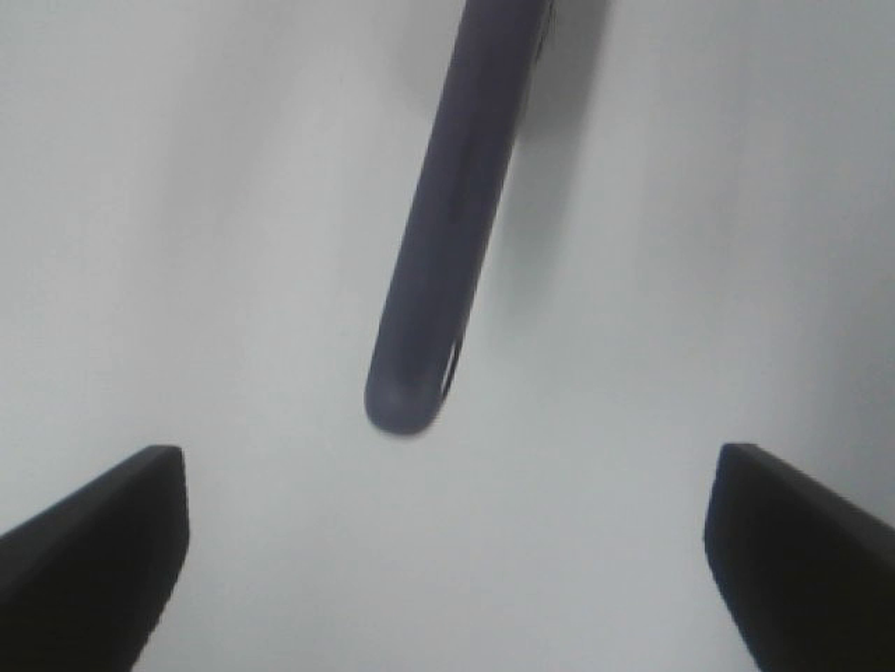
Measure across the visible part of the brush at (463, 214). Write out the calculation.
Actual size ~ 2.7 cm
Endpoints: (413, 201), (493, 223)
Size in the image = sqrt((493 - 413)**2 + (223 - 201)**2) = 83 px
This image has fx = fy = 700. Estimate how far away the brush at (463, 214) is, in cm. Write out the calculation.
Distance from the camera = focal length * actual size / size in the image = 700 * 2.7 / 83 = 22.8 cm
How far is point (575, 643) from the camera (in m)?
0.36
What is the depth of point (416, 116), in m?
0.35
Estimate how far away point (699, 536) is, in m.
0.35
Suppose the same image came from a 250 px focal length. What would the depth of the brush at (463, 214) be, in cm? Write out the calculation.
Distance from the camera = focal length * actual size / size in the image = 250 * 2.7 / 83 = 8.1 cm
